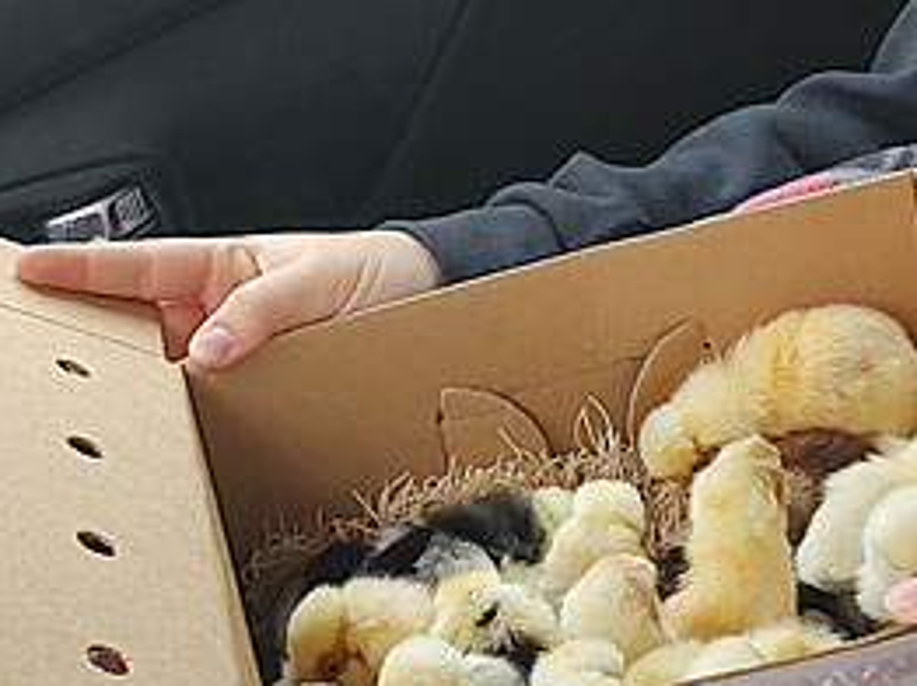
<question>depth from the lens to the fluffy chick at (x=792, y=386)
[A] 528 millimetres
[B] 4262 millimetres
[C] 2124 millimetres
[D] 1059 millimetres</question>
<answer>[D]</answer>
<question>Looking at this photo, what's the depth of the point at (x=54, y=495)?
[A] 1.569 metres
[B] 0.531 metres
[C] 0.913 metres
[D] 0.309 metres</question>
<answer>[C]</answer>
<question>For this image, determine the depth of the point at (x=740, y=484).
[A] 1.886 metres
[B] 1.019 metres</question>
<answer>[B]</answer>
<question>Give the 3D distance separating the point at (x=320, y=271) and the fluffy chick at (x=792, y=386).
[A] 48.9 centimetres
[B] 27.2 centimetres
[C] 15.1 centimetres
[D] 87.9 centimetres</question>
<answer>[C]</answer>
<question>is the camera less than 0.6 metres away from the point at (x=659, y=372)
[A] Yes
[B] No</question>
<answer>[B]</answer>
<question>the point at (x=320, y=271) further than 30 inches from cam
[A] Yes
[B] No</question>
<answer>[A]</answer>
